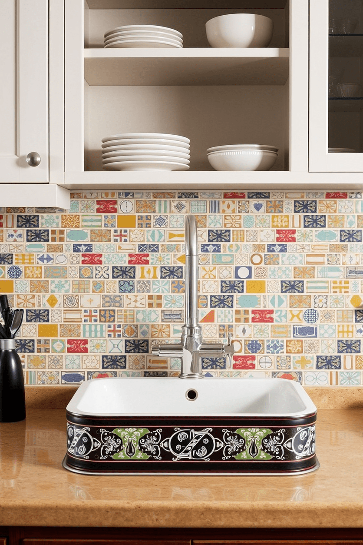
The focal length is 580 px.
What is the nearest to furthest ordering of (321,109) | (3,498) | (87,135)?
(3,498)
(321,109)
(87,135)

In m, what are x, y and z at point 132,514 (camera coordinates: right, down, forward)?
(-0.09, 0.46, 1.08)

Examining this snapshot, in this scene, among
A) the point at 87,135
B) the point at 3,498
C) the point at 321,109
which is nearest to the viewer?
the point at 3,498

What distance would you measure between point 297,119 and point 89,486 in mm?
960

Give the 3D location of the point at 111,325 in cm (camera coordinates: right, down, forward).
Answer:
(-21, 16, 176)

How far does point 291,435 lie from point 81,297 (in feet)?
2.66

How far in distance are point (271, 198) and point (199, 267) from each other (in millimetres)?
300

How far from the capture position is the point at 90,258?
5.78 ft

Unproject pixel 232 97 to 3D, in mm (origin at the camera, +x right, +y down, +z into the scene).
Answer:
(151, -522, 1726)

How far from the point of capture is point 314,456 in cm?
126

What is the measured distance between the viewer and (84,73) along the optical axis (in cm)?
156

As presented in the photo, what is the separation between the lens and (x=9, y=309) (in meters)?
1.64

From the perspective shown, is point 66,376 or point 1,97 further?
point 66,376

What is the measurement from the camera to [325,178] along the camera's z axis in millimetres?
1415

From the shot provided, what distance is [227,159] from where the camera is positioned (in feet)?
4.76

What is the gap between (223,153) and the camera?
1.45m

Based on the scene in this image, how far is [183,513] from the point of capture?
1076mm

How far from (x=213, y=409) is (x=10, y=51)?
3.50 feet

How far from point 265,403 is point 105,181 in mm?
739

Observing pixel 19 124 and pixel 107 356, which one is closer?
pixel 19 124

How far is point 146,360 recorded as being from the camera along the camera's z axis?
1757 mm

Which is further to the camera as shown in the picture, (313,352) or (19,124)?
(313,352)

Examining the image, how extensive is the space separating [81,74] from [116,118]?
0.32 m
